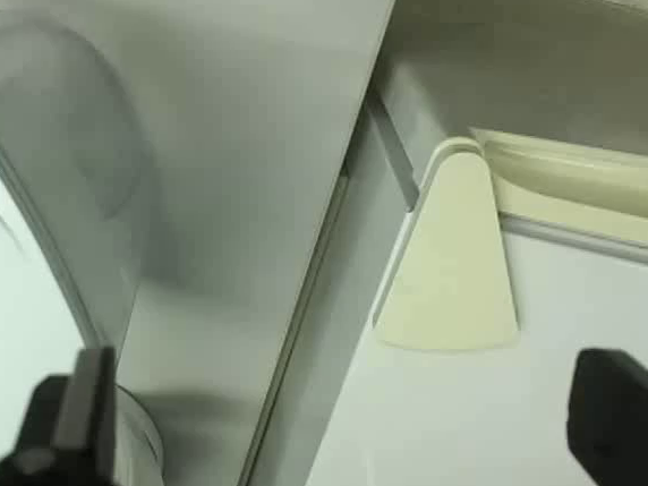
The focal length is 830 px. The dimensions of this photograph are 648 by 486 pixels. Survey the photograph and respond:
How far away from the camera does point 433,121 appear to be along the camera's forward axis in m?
0.461

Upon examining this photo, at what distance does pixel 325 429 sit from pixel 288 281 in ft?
0.466

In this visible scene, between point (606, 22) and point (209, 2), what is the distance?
0.515 meters

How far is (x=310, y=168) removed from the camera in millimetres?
585

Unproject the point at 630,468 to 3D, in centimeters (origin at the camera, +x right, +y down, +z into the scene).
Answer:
(5.1, 3.8, 14.8)

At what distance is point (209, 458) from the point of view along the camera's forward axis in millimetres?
682

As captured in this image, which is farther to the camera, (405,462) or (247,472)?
(247,472)

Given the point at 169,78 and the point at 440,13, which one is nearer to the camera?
the point at 169,78

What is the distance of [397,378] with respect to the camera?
0.489 metres

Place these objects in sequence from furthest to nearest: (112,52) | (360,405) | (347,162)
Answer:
(347,162)
(112,52)
(360,405)

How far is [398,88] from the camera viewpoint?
55.8cm

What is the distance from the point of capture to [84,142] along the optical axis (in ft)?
1.385

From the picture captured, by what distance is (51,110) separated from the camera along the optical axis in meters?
0.374

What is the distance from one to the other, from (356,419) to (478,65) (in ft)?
0.869

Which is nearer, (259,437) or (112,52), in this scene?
(112,52)

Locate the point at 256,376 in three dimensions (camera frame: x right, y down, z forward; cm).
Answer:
(-5.4, 10.6, 65.1)

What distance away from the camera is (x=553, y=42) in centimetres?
73.2

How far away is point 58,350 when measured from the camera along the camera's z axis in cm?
32.8

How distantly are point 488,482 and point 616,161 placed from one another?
0.202 metres

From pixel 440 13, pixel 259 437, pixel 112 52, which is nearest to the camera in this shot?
pixel 112 52

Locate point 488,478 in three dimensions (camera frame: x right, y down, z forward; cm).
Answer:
(9.8, 14.3, 51.9)

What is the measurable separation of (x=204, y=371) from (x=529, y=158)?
31.4cm

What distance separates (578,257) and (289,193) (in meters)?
0.207
